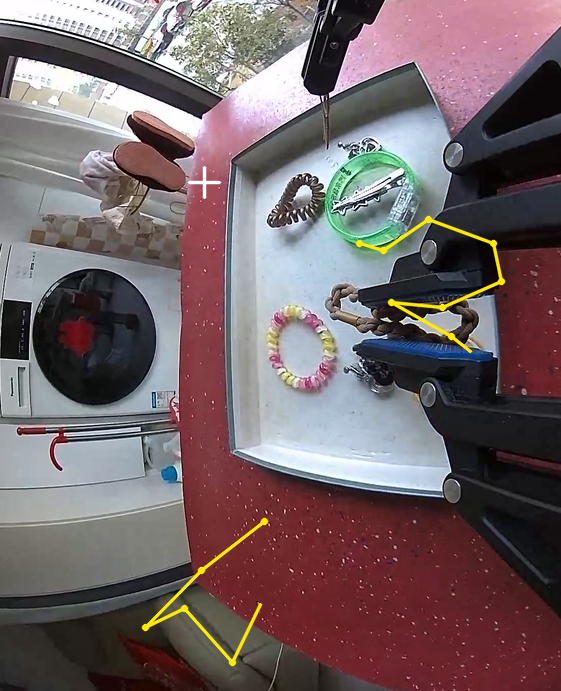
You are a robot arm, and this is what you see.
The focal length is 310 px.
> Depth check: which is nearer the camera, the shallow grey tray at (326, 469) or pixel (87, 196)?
shallow grey tray at (326, 469)
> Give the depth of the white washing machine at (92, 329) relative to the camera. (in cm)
98.1
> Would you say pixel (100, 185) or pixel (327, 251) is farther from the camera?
pixel (100, 185)
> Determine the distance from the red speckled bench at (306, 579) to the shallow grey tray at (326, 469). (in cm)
14.9
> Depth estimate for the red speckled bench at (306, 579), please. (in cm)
24.8
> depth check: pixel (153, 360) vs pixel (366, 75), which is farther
pixel (153, 360)
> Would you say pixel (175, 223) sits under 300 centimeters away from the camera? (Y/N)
Y
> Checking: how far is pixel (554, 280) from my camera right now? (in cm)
12.8
